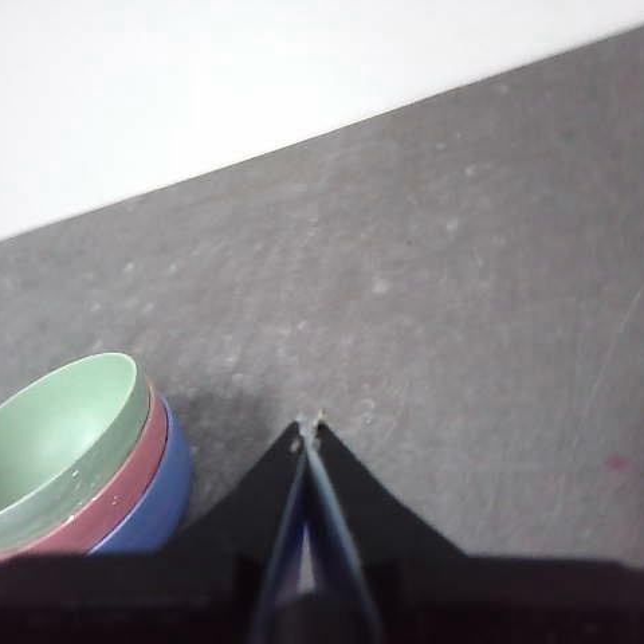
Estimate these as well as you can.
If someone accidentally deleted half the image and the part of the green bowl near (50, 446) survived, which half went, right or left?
right

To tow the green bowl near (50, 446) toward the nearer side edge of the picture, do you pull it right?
no

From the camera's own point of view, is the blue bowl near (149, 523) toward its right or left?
left

